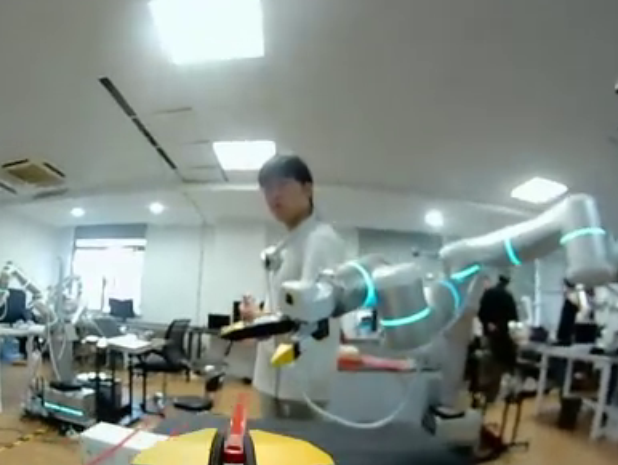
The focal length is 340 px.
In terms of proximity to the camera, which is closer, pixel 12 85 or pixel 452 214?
pixel 12 85

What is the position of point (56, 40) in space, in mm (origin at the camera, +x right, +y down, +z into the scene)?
(-1436, -1298, 1432)

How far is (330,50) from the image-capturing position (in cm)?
199.5

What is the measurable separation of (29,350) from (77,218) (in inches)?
108.13

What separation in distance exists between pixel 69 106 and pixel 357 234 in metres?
4.417

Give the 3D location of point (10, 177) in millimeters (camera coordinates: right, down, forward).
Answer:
(-3638, -894, 3013)

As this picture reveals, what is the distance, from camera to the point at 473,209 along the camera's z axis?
4580 mm

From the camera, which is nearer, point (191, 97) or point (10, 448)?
point (10, 448)

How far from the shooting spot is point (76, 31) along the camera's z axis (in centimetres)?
141.9

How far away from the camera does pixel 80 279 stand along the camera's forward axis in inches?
116.65

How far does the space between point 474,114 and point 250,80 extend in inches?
72.82

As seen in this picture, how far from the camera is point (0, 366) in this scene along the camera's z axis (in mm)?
2855

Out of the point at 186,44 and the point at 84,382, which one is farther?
the point at 84,382

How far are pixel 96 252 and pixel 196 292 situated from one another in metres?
2.000

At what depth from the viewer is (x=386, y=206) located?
471.4 centimetres

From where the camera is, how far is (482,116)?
8.407ft

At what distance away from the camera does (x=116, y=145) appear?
2.907 metres
